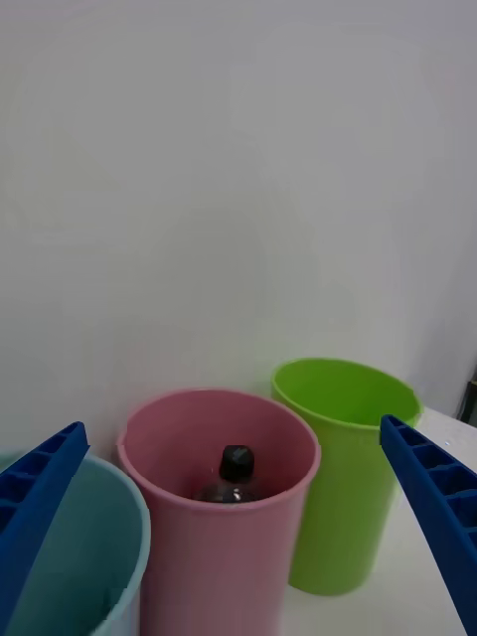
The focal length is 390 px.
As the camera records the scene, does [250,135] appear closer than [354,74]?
Yes

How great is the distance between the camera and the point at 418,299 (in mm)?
789

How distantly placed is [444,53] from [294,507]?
674mm

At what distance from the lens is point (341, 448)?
366mm

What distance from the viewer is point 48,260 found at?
11.15 inches

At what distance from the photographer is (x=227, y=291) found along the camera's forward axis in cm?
41.6

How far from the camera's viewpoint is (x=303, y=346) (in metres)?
0.55

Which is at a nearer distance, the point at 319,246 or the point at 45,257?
the point at 45,257

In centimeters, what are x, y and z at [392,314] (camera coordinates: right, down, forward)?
(28.7, -1.0, 72.1)

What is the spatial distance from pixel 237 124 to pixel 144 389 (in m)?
0.27

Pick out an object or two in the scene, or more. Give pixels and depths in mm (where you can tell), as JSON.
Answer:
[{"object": "PET bottle", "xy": [233, 479]}, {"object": "pink bin", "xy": [209, 556], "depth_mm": 263}]

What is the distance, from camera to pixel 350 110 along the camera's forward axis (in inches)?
18.54

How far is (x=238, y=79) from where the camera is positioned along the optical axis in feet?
1.15

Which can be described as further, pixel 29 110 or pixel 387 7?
pixel 387 7

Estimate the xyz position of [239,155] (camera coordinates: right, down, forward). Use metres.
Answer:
(0.003, -0.159, 0.376)

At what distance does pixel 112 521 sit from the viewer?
0.27m

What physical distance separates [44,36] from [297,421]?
1.129 ft

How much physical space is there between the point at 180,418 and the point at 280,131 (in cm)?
31.2
